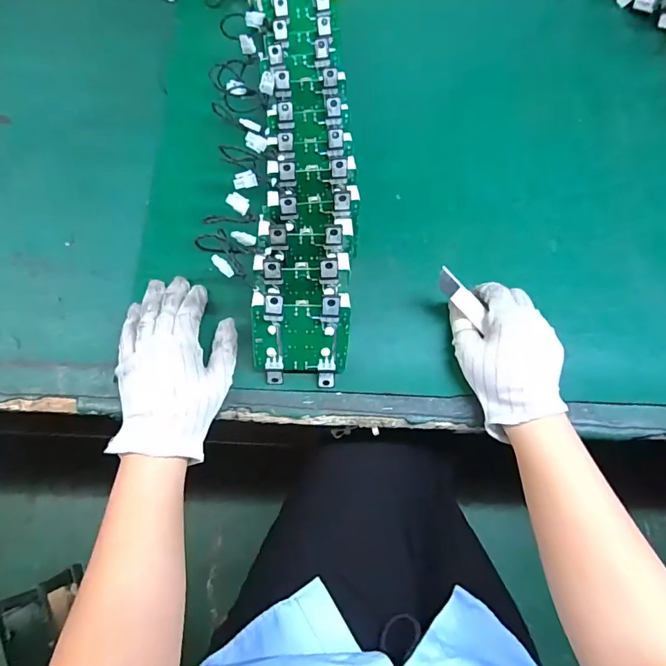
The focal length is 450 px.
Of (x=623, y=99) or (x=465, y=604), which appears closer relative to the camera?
(x=465, y=604)

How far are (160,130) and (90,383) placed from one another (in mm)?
307

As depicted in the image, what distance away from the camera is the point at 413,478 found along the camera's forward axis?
535 millimetres

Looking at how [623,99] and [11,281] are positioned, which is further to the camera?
[623,99]

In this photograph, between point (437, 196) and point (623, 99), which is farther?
point (623, 99)

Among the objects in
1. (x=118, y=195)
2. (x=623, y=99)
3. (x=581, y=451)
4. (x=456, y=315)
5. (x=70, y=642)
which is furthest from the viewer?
(x=623, y=99)

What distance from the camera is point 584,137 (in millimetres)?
554

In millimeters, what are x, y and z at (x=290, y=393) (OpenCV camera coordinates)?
(-41, 55, 430)

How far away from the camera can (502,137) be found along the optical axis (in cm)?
55.6

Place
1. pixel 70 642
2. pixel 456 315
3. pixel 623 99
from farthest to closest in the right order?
pixel 623 99
pixel 456 315
pixel 70 642

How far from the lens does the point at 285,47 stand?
0.48 meters

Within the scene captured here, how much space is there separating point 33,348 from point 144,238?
15.3 centimetres

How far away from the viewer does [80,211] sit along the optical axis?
48.0cm

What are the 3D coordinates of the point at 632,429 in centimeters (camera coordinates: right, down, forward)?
(27.7, 8.8, 44.3)

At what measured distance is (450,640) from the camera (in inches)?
18.37

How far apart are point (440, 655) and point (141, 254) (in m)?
0.49

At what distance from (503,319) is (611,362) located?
15.0 cm

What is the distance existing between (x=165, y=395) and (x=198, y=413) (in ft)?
0.10

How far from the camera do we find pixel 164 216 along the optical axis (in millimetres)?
491

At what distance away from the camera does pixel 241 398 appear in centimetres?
42.6

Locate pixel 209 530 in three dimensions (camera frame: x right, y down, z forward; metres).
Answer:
(-0.284, 0.445, 1.054)

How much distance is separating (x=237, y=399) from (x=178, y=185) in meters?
0.26

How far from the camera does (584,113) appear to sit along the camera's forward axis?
0.58 meters
